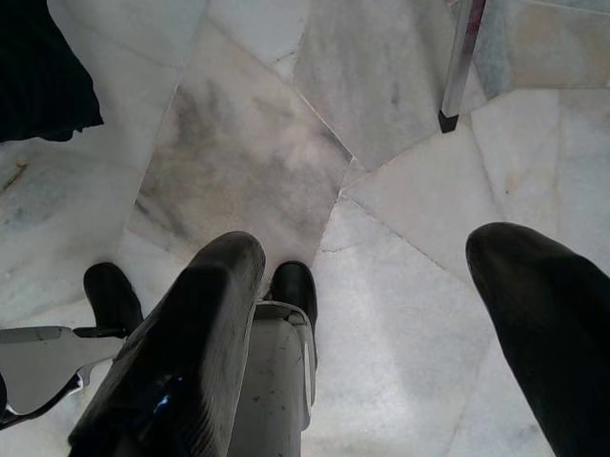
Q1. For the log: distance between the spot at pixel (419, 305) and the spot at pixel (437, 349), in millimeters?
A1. 81 mm

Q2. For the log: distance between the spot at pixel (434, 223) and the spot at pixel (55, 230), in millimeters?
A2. 600 mm

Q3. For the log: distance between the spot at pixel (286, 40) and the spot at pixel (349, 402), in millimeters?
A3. 588 mm

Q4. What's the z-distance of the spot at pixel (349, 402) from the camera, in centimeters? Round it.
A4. 63 cm

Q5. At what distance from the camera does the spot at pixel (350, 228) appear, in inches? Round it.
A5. 24 in

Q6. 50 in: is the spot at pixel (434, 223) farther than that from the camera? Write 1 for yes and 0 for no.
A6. 0

